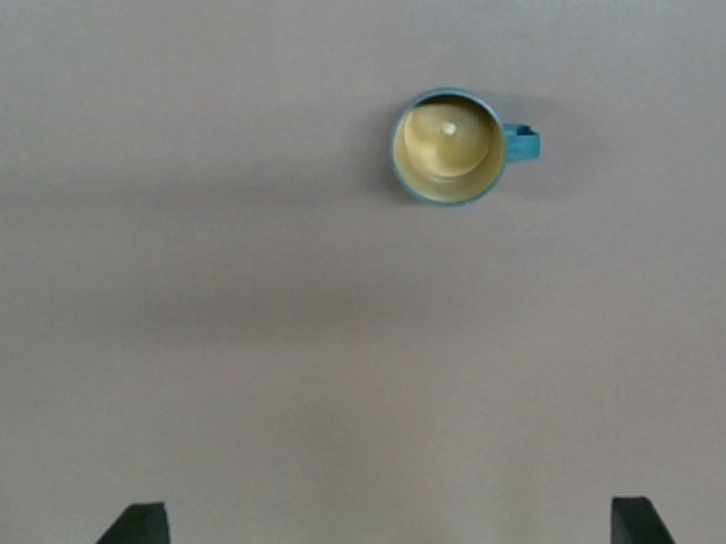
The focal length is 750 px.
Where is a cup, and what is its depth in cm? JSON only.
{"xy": [450, 146], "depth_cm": 60.7}
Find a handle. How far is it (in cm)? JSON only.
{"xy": [519, 136], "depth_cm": 57.9}
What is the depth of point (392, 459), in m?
0.688
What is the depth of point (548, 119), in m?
0.607
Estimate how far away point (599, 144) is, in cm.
61.1
